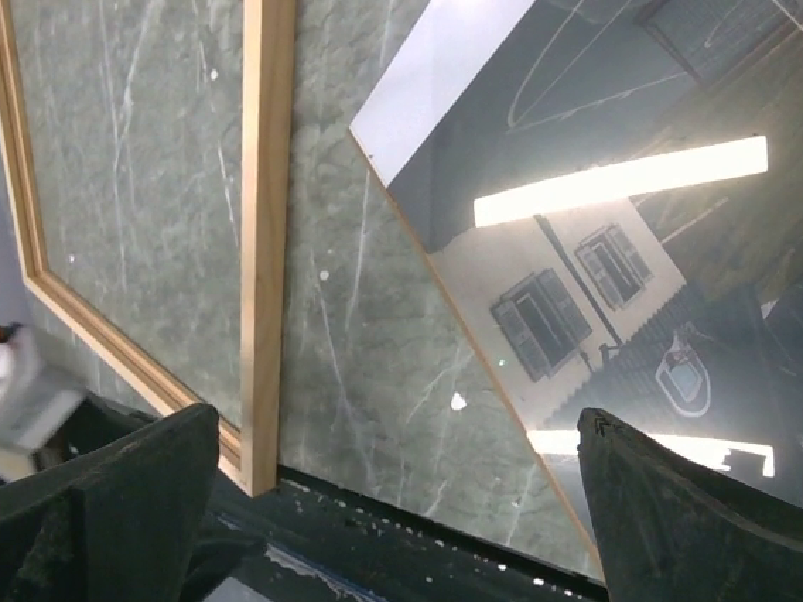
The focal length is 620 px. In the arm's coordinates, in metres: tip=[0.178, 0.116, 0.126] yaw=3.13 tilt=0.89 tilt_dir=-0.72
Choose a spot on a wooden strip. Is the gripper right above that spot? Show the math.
Wooden strip: pixel (265, 112)
Going straight down, the gripper lands at: (606, 317)
Offset right in the picture ≈ -0.192 m
Offset up in the picture ≈ 0.072 m
Picture right, in the arm's axes = (cos(yaw), sin(yaw)) = (cos(3.13), sin(3.13)) = (-1.000, 0.012)
Picture up, in the arm's axes = (-sin(yaw), cos(yaw)) = (-0.012, -1.000)
Move = offset right * picture right + offset up * picture up = -0.192 * (-1.000, 0.012) + 0.072 * (-0.012, -1.000) = (0.191, -0.074) m
Target = tip + move = (0.178, 0.116) + (0.191, -0.074) = (0.369, 0.042) m
Distance to move = sqrt(0.191^2 + (-0.074)^2) = 0.205 m
Lined up (within 0.02 m)? 0.205 >= 0.02, so no
